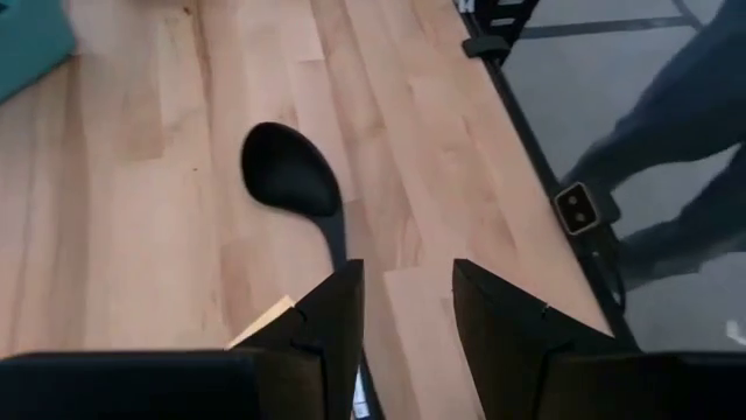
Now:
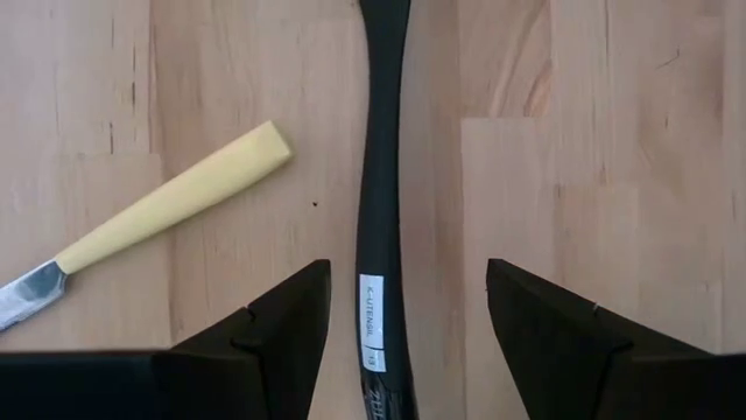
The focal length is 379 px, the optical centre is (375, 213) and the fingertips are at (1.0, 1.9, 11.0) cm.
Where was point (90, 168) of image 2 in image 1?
[192, 340]
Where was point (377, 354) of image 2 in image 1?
[362, 406]
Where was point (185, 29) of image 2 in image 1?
[239, 260]
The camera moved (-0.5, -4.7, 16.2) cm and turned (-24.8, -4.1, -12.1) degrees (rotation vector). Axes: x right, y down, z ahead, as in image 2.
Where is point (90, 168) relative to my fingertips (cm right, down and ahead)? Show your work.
Match in image 1: (192, 340)
Lens distortion: small
Without the rotation = (192, 340) rotated by (24.8, 4.1, 12.1) degrees = (225, 135)
Parallax in x = 225 - 90 = 135 px
Pixels from centre = 225 - 375 = -150 px
Depth = (focal length × move right - pixels from centre × move ahead) / parallax = (379 × (-0.5) - (-150) × 16.2) / 135 = (-189.5 - (-2430)) / 135 = 2240.5 / 135 = 16.6 cm
Right of the camera ≈ -12.7 cm
Down from the camera ≈ -2.0 cm
Offset = (right, down, depth) - fingertips = (-12.7, -2.0, 16.6) - (1.0, 1.9, 11.0) = (-13.7, -3.9, 5.6) cm
Would the fingertips close on that exact spot? no
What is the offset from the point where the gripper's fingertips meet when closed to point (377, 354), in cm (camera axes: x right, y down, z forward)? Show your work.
Match in image 1: (362, 406)
Lens distortion: small
Without the rotation = (362, 406) rotated by (24.8, 4.1, 12.1) degrees = (370, 225)
Parallax in y = 225 - 354 = -129 px
Pixels from centre = 225 - 213 = 12 px
Depth = (focal length × move down - pixels from centre × move ahead) / parallax = (379 × (-4.7) - 12 × 16.2) / (-129) = (-1781.3 - 194.4) / (-129) = -1975.7 / (-129) = 15.3 cm
Right of the camera = (x - centre x) × depth / focal length = (377 - 375) × 15.3 / 379 = 0.1 cm
Down from the camera = (y - centre y) × depth / focal length = (354 - 213) × 15.3 / 379 = 5.7 cm
Offset = (right, down, depth) - fingertips = (0.1, 5.7, 15.3) - (1.0, 1.9, 11.0) = (-0.9, 3.8, 4.3) cm
Would the fingertips close on that exact spot? no
